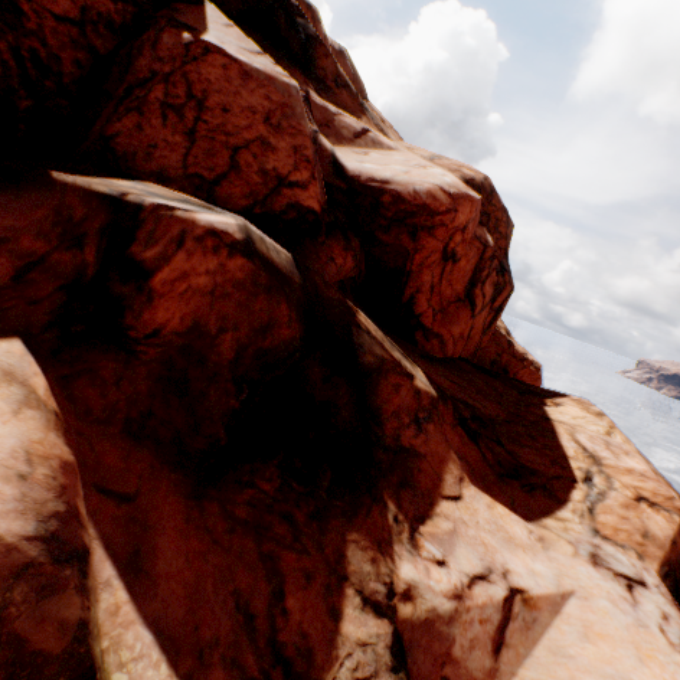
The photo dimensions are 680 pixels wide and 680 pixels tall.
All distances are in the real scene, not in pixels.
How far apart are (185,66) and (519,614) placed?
12970 millimetres

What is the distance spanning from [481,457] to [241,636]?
294 inches

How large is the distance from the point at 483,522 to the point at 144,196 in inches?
341

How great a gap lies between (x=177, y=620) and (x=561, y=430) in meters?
12.1

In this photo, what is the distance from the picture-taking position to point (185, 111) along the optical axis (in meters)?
10.6

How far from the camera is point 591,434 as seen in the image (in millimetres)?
13719

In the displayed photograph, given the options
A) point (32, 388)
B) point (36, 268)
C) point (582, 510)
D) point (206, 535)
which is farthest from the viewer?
point (582, 510)

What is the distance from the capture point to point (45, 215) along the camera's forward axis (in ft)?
23.5

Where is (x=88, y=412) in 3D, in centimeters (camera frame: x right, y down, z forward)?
(-340, 101, 648)

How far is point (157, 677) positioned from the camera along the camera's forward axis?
4545 millimetres

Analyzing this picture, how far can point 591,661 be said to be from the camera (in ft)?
24.2

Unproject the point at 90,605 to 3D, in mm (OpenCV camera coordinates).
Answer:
(-2293, 2463, 4304)

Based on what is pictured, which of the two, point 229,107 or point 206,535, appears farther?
point 229,107

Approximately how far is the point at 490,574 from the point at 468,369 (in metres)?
9.30

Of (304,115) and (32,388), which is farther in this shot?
(304,115)

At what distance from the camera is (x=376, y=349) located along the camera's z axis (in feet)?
32.9

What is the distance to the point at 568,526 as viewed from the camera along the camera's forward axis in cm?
1014

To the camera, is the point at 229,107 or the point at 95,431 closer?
the point at 95,431

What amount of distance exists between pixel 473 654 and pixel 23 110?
553 inches

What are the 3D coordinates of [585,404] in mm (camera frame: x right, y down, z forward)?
(9331, 2438, 16748)

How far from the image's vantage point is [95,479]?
578 centimetres

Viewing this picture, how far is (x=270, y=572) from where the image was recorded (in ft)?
20.8

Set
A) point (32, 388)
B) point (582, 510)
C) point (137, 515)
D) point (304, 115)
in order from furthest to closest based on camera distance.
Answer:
point (304, 115) > point (582, 510) > point (137, 515) > point (32, 388)
